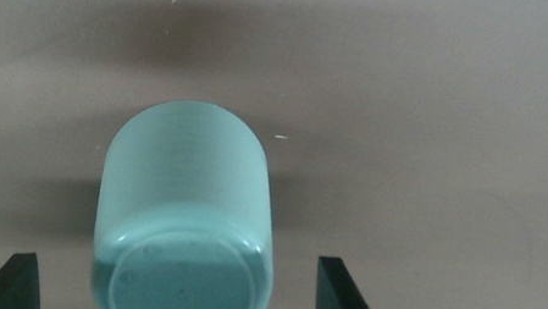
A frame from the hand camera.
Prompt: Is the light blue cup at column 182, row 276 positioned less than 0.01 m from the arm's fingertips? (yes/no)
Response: no

